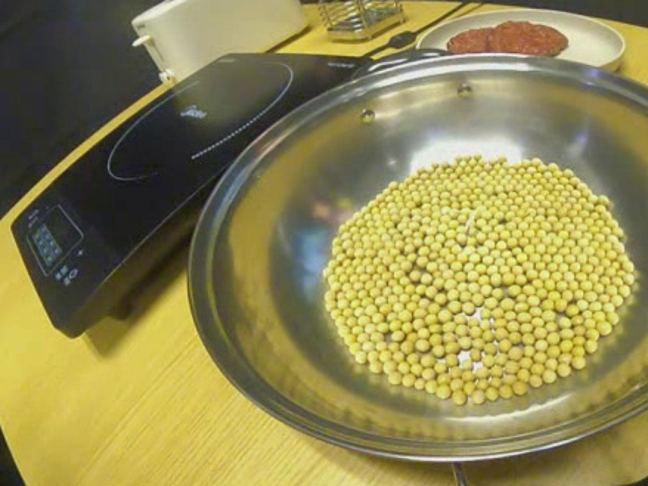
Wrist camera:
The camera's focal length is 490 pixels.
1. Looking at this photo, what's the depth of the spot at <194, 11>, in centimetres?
about 54.2 centimetres
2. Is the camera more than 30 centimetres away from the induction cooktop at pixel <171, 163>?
yes
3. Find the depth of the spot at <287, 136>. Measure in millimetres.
about 274 millimetres
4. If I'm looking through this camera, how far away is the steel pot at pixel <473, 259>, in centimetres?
about 23.1 centimetres
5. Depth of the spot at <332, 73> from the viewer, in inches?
about 15.5 inches
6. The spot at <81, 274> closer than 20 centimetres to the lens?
no
